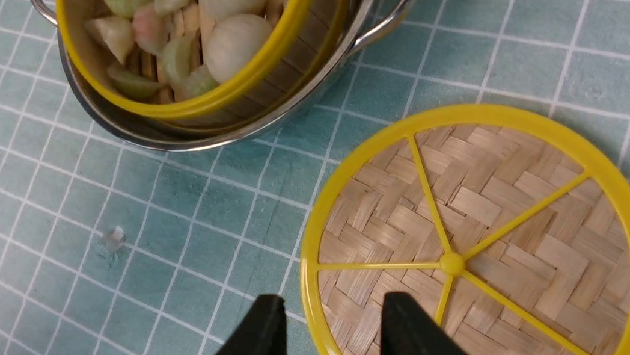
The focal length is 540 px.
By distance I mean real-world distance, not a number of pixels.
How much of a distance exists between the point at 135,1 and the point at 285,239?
0.218 meters

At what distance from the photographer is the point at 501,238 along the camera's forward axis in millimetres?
341

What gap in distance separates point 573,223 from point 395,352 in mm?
273

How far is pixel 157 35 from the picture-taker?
0.411 m

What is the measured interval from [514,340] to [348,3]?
0.249 m

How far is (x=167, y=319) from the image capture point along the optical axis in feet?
1.476

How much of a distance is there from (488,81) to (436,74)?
3.8 centimetres

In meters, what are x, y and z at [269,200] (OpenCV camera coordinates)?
(-0.037, 0.019, 0.440)

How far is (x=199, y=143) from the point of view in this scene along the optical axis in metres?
0.382

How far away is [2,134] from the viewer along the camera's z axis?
57.4 cm

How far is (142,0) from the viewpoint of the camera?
1.399 feet

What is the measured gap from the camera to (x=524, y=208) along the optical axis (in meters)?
0.342

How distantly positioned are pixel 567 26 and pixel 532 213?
0.141 meters

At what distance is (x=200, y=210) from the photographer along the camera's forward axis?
461 mm

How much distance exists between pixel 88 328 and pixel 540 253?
0.376 m

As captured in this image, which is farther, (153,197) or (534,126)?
(153,197)

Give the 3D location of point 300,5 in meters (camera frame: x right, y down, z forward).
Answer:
(-0.009, -0.113, 0.361)

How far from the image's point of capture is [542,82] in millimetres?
381

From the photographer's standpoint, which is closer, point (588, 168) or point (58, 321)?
point (588, 168)

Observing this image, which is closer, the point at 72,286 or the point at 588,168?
the point at 588,168

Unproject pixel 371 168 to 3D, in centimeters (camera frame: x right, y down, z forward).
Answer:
(4.1, -0.7, 39.5)
